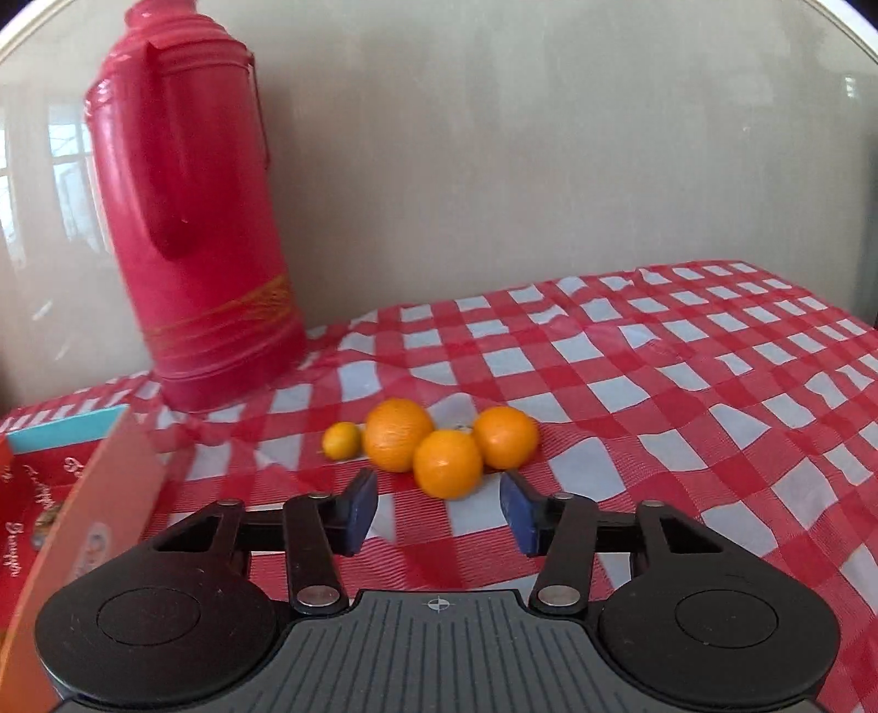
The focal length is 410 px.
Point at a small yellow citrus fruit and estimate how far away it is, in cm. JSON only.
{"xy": [342, 440], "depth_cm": 21.8}
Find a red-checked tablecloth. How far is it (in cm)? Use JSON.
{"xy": [659, 384], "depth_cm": 24.1}
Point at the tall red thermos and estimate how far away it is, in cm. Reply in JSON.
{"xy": [192, 220], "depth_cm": 22.4}
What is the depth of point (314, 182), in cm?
35.8
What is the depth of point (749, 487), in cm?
15.7
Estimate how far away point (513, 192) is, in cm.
39.1
